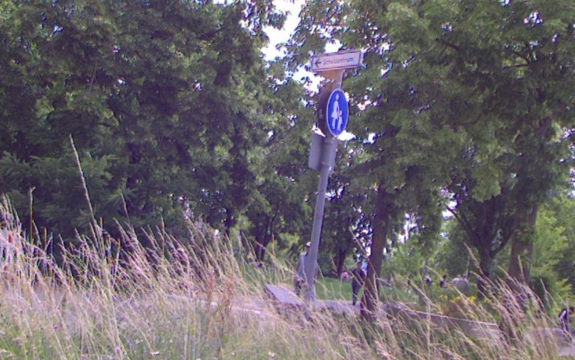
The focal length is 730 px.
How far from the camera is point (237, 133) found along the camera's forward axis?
1903 centimetres

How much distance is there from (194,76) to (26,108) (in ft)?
13.7

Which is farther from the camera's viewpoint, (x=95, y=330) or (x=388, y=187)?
(x=388, y=187)

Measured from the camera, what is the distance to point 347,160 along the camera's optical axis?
49.3m

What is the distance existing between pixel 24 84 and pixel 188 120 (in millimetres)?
4083

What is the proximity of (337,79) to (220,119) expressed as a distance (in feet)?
39.7

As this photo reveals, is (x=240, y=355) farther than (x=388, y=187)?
No

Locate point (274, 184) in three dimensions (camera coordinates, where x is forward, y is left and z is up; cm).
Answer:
(4003, 76, -26)

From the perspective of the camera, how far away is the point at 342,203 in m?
50.5

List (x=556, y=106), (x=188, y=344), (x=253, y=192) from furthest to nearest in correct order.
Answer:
(x=253, y=192) > (x=556, y=106) > (x=188, y=344)

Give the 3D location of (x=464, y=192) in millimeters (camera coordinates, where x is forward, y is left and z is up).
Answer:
(28344, -6608, -515)

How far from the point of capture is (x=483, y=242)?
29.2m

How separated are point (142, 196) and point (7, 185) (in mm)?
3428

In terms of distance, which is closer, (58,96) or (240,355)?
(240,355)

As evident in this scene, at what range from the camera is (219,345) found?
5.53 meters

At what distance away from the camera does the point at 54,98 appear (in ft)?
70.1

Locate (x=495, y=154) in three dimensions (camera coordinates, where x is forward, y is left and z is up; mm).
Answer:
(15056, -4105, 452)

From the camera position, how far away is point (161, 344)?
5.45 metres

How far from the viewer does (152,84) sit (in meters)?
18.4

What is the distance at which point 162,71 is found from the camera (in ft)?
59.4

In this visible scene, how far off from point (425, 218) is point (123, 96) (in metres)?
8.12

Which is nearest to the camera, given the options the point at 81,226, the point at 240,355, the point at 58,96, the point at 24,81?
the point at 240,355

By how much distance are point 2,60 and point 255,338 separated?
14186 millimetres
